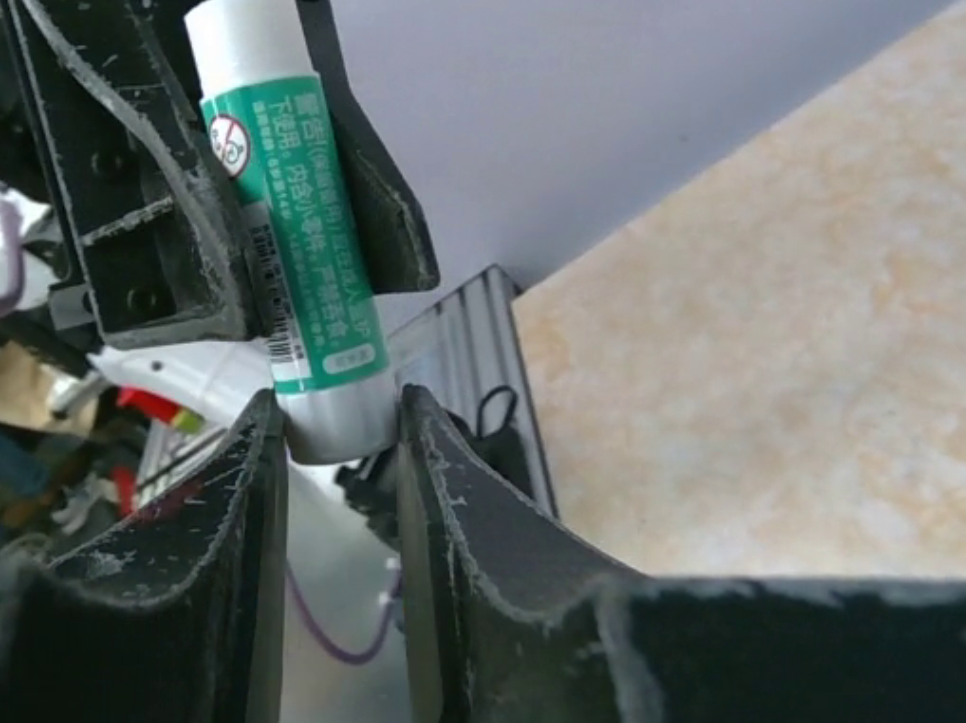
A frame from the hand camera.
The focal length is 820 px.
**Question:** Is the glue stick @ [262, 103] on the gripper's line, within 3 centimeters?
**Answer:** no

**Question:** Along the gripper's forward direction, how far do the fingertips have left to the glue stick in centimeters? No need to be exact.
**Answer:** 2 centimeters

**Question:** Please say distance from gripper finger tip until the white cap. (Unit: centimeters) No need to be exact.
**Answer:** 7 centimeters

